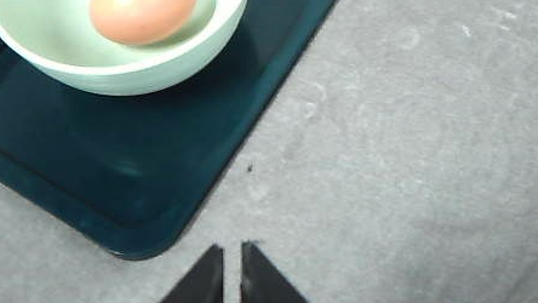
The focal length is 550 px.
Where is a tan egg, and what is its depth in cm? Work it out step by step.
Location: (142, 0)
Opposite edges: (90, 3), (195, 3)
Size in pixels = 195 - 90 = 105 px
Actual size: about 5.6 cm
Depth = focal length * actual size / size in pixels = 550 * 5.6 / 105 = 29.3 cm
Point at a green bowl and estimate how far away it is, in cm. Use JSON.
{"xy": [64, 47], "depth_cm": 29.5}
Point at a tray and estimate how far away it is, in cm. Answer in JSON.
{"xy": [196, 143], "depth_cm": 28.5}
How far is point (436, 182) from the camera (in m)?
0.269
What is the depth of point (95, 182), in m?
0.280
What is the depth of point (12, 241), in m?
0.273
